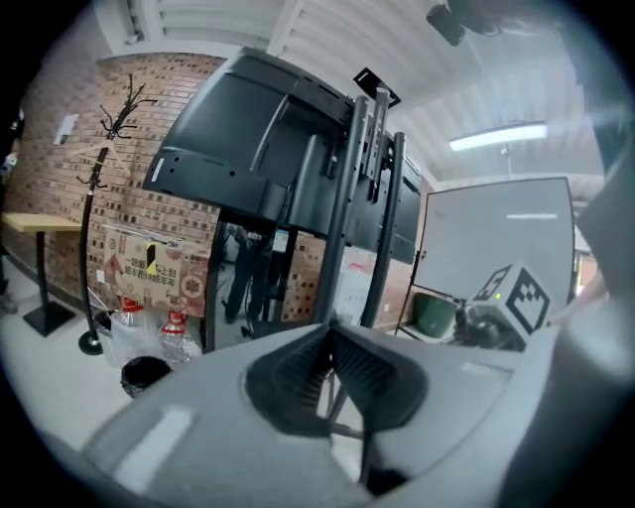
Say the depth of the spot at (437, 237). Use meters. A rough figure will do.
1.06 metres.
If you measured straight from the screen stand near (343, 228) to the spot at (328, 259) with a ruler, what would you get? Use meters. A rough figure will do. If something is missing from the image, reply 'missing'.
0.08 metres.
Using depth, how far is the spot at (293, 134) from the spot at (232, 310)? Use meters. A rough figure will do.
0.75 metres.
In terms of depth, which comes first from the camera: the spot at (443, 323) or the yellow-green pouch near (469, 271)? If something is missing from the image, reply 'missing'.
missing
